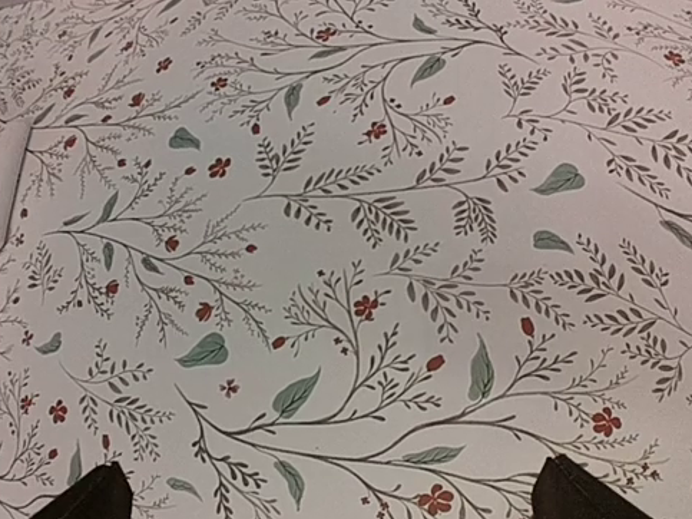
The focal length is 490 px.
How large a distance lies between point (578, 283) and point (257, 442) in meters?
0.187

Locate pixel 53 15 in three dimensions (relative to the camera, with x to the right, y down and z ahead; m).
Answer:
(-0.374, -0.313, 0.496)

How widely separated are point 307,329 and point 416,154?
0.121m

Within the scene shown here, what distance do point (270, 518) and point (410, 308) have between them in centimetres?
13.2

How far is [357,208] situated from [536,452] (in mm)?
165

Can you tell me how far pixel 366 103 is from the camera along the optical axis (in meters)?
0.310

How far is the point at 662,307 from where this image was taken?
21.9cm

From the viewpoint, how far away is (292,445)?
240 millimetres

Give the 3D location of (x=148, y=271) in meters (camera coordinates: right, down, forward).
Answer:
(-0.128, 0.008, 0.301)

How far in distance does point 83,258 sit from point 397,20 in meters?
0.290

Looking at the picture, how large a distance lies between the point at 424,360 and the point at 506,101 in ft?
0.551

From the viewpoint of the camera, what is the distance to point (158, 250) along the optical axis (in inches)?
12.03

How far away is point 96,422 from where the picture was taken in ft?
0.882

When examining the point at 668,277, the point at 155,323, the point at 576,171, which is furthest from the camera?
the point at 155,323

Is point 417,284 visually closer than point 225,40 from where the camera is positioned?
Yes

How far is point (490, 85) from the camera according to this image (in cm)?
29.3

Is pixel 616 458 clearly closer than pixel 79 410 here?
Yes

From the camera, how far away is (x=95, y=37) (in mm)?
436

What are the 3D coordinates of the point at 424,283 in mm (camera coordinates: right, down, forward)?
(42, 13, 257)

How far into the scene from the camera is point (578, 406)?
21.4 centimetres

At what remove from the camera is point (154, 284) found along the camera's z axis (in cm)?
29.7

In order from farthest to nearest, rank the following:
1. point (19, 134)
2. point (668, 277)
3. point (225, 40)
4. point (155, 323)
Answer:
point (19, 134) → point (225, 40) → point (155, 323) → point (668, 277)
